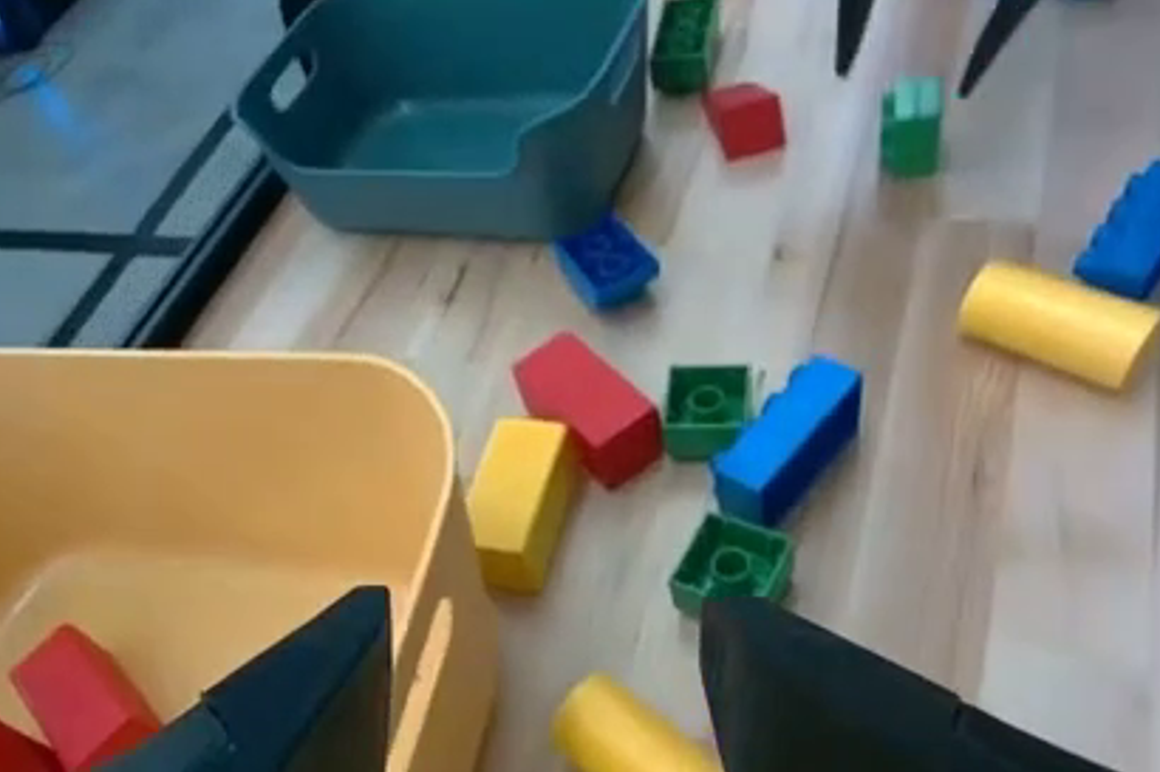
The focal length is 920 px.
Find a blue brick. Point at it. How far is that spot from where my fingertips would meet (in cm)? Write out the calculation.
Where the fingertips would meet: at (545, 639), depth: about 11.0 cm
Blue brick: at (796, 439), depth: about 32.5 cm
Ahead = object depth - fingertip depth = 32.5 - 11.0 = 21.5 cm
Right of the fingertips: about 10.9 cm
Down from the fingertips: about -3.3 cm
Straight-line distance = sqrt(ahead^2 + right^2 + down^2) = sqrt(21.5^2 + 10.9^2 + (-3.3)^2) = 24.3 cm
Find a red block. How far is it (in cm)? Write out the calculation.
Pixel: (575, 388)
Edge pixels: (535, 352), (649, 466)
Apparent size = sqrt((649 - 535)^2 + (466 - 352)^2) = 161 px
Real size: about 6.8 cm
Distance = focal length * real size / apparent size = 920 * 6.8 / 161 = 38.9 cm
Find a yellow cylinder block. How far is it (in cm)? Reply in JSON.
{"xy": [632, 753], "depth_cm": 28.1}
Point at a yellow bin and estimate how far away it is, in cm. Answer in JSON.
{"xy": [154, 499], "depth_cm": 37.7}
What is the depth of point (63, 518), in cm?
40.7
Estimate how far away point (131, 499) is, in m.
0.382
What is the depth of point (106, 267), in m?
2.357
